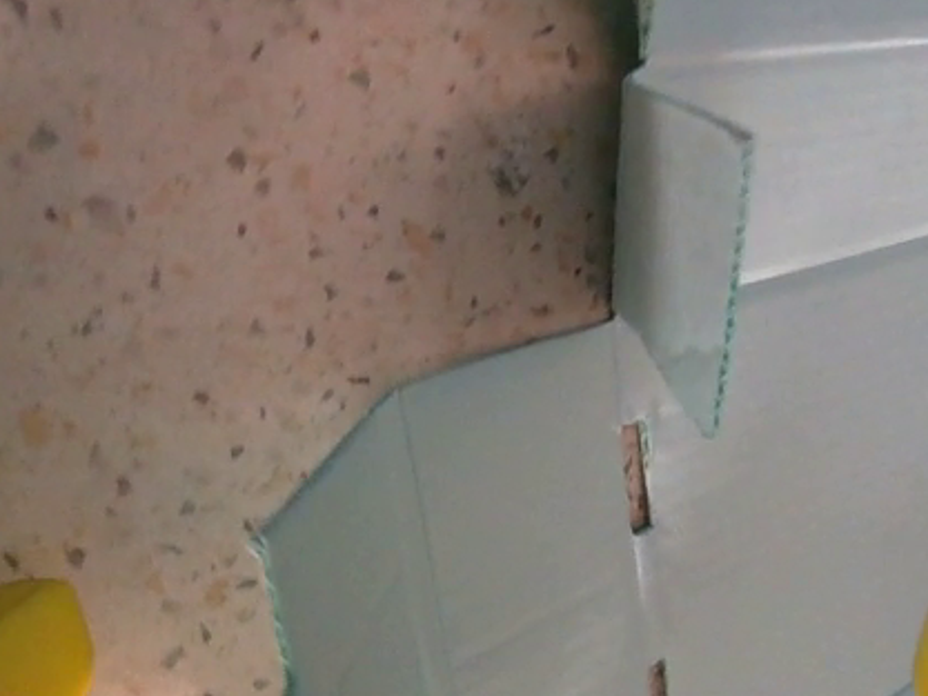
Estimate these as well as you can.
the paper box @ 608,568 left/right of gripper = right
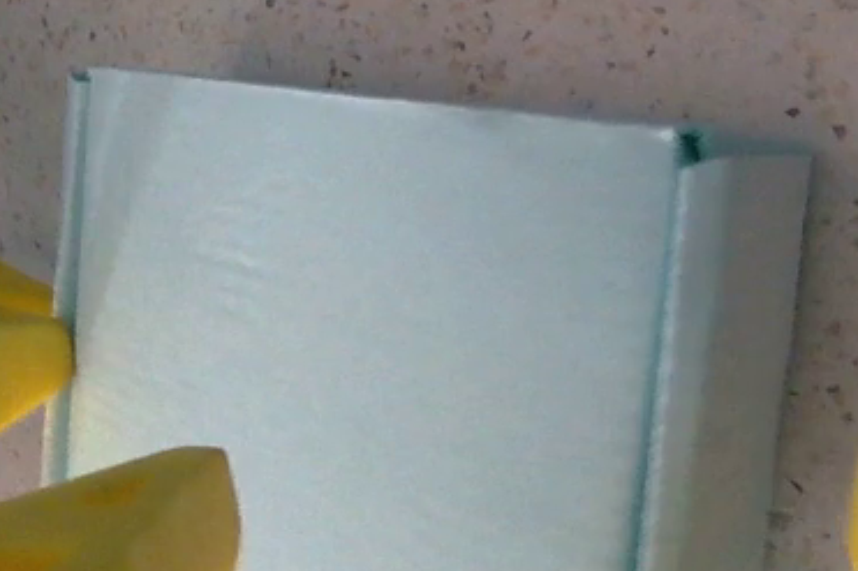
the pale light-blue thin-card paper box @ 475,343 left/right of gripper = left
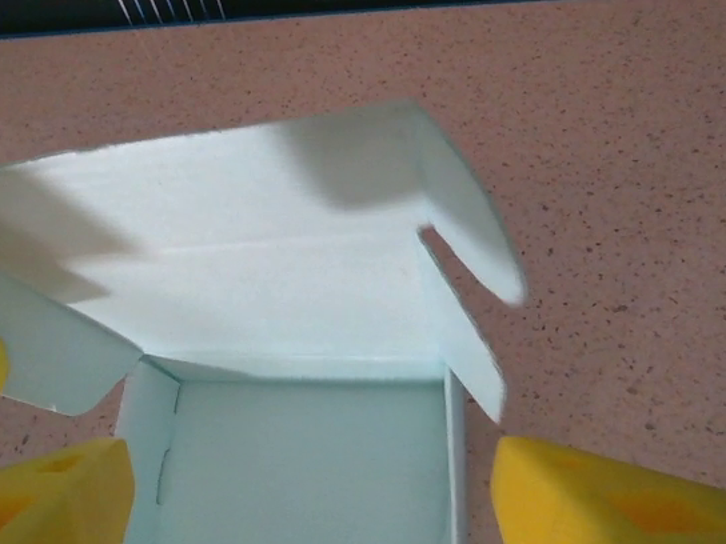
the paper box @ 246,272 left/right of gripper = left
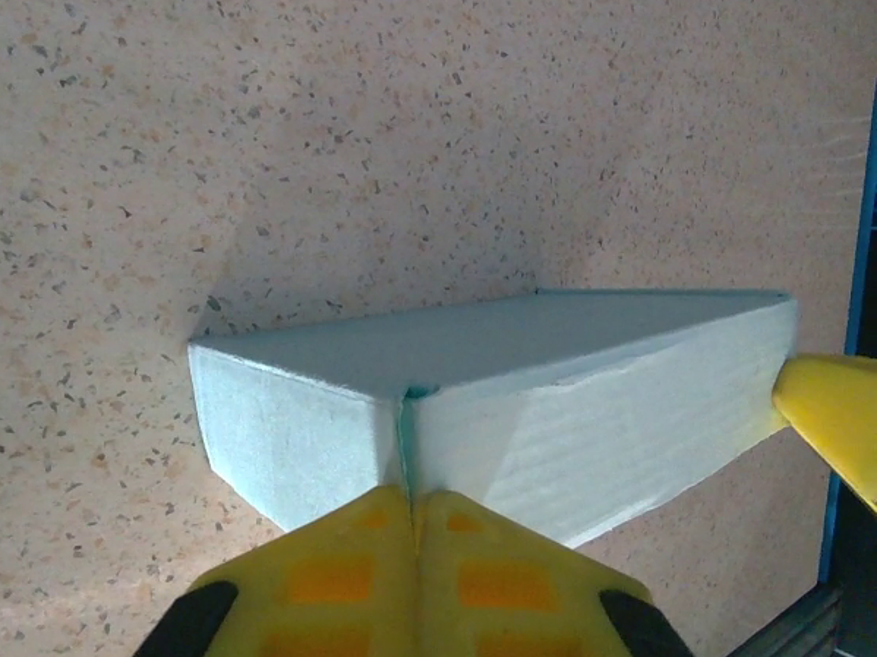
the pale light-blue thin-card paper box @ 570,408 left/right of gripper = right
